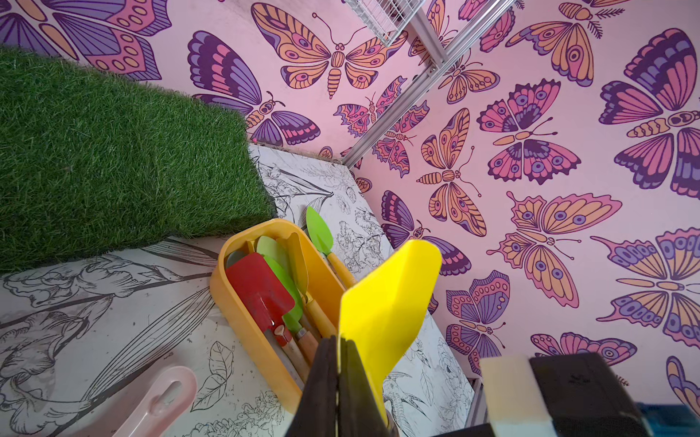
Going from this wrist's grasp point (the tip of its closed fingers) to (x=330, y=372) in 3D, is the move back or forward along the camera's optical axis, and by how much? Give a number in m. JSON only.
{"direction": "back", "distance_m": 0.020}

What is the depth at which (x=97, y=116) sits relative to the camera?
1.019 feet

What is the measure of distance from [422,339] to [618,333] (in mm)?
380

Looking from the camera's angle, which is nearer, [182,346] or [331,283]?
[182,346]

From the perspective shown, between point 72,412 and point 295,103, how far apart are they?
55.1 centimetres

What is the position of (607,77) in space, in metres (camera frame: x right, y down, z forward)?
(0.546, -0.259, 0.495)

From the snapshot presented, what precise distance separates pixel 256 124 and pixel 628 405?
1.996ft

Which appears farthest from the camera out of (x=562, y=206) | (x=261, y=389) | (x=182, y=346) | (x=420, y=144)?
(x=420, y=144)

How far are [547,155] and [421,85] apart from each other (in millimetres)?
358

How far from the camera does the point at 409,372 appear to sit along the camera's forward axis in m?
0.495

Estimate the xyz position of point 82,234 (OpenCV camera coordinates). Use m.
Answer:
(-0.263, 0.020, 0.252)

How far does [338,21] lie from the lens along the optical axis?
0.473 meters

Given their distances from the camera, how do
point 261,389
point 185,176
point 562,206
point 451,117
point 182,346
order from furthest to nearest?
1. point 451,117
2. point 562,206
3. point 185,176
4. point 261,389
5. point 182,346

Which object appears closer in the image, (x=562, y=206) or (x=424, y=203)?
(x=562, y=206)

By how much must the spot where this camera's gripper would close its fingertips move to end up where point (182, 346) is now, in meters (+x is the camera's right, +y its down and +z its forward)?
(-0.175, 0.089, 0.180)

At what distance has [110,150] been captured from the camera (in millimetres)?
307

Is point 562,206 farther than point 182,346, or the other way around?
point 562,206

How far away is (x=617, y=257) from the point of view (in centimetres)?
49.2

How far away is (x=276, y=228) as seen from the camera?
0.393 metres

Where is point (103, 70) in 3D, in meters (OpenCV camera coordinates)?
(-0.338, -0.195, 0.353)

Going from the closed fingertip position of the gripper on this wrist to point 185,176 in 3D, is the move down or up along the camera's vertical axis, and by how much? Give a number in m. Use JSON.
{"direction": "up", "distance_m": 0.103}

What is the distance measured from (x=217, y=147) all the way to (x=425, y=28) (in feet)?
1.675

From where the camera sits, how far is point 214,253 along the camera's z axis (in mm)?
358

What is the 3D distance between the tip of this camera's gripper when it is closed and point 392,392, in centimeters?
43.4

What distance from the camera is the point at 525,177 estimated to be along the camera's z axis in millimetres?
578

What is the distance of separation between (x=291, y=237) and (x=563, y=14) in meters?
0.736

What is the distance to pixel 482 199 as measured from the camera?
63.4cm
